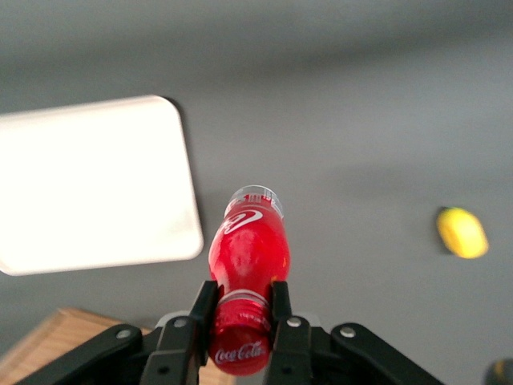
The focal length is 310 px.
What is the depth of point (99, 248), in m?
0.524
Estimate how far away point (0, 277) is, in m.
0.547
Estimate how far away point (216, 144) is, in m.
0.477
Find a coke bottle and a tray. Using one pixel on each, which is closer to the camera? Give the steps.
Coke bottle: at (247, 249), depth ≈ 14.8 cm
Tray: at (88, 184), depth ≈ 49.5 cm
Depths: 14.8 < 49.5
Closer to the camera: coke bottle
